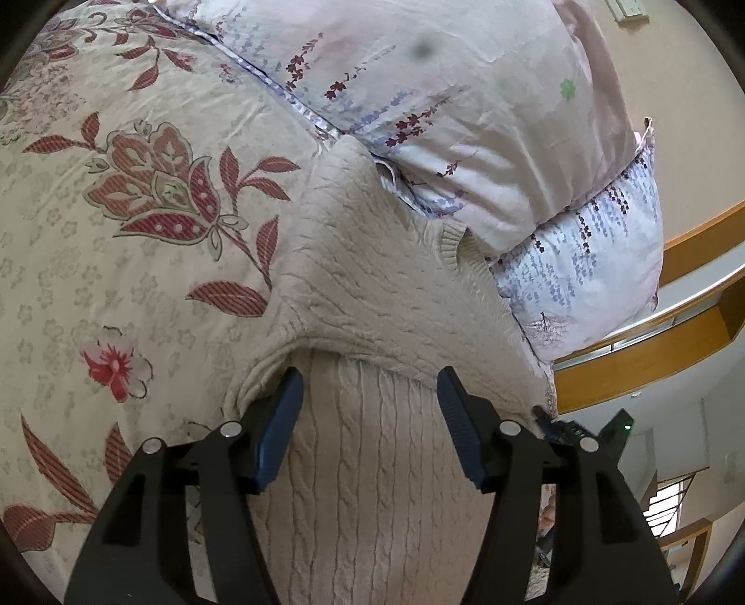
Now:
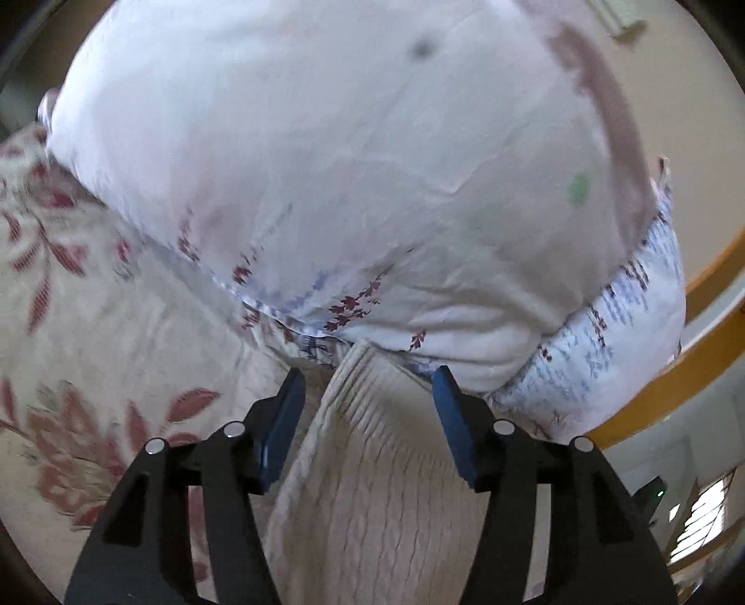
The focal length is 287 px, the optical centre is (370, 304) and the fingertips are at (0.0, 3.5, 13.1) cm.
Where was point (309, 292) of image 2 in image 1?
[386, 107]
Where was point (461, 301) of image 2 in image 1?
[487, 144]
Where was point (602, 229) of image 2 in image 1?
[586, 128]
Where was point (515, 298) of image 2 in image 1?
[524, 153]
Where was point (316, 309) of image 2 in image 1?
[386, 122]
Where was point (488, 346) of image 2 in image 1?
[500, 194]
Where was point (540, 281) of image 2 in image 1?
[541, 148]
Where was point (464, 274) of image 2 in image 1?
[492, 116]
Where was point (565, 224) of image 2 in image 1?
[558, 106]
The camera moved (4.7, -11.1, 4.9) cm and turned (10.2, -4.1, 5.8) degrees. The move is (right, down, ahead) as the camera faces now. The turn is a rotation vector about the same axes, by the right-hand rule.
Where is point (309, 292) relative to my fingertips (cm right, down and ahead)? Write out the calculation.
Same point in image 1: (386, 107)
Lens distortion: too large to triangulate
Estimated depth ≈ 15.8 cm
Right of the camera = (x - centre x) * depth / focal length = (309 - 370) * 15.8 / 287 = -3.4 cm
Down from the camera = (y - centre y) * depth / focal length = (292 - 304) * 15.8 / 287 = -0.7 cm
Offset = (right, down, depth) - fingertips = (-3.4, -0.7, 15.8) - (0.0, 3.5, 13.1) = (-3.4, -4.2, 2.7) cm
Is that point where the fingertips would close? no
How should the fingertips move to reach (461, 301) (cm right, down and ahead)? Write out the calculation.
Same point in image 1: (487, 144)
Lens distortion: too large to triangulate
Estimated depth ≈ 17.1 cm
Right of the camera ≈ 5.7 cm
Down from the camera ≈ -0.1 cm
Offset = (right, down, depth) - fingertips = (5.7, -0.1, 17.1) - (0.0, 3.5, 13.1) = (5.7, -3.6, 4.0) cm
Is that point where the fingertips would close? no
